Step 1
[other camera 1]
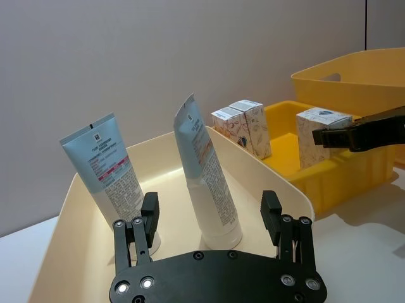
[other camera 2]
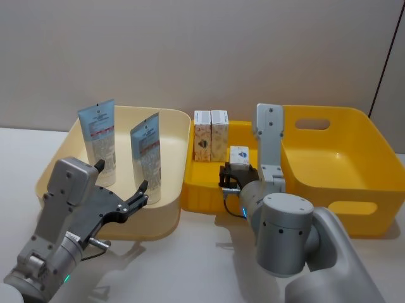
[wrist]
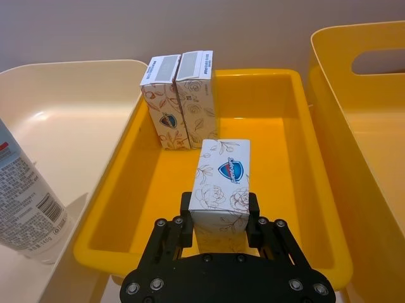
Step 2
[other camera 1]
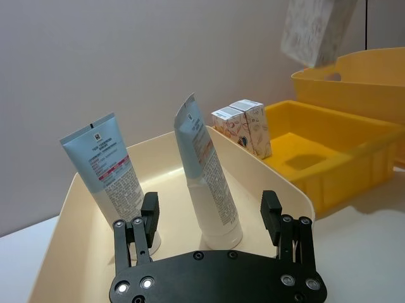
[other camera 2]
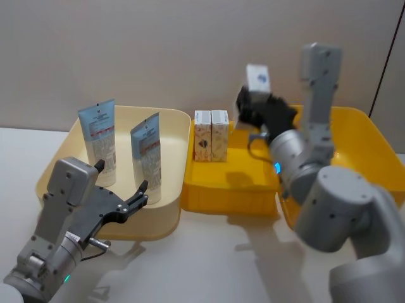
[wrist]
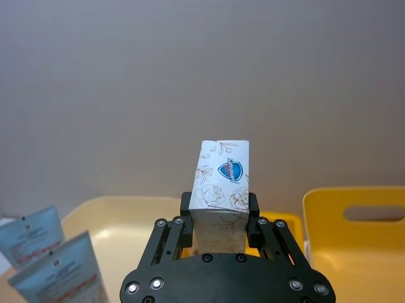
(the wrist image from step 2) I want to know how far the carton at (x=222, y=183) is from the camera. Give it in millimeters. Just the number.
159
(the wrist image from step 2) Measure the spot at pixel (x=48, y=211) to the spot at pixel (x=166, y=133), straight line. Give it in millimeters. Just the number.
203
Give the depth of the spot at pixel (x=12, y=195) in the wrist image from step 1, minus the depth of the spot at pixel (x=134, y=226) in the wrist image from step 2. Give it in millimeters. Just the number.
-336
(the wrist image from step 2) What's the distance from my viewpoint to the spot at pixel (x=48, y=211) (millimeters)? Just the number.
329
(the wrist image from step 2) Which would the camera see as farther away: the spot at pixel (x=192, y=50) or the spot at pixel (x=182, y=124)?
spot at pixel (x=182, y=124)
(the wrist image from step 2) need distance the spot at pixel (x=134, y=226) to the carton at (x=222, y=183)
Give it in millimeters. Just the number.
416
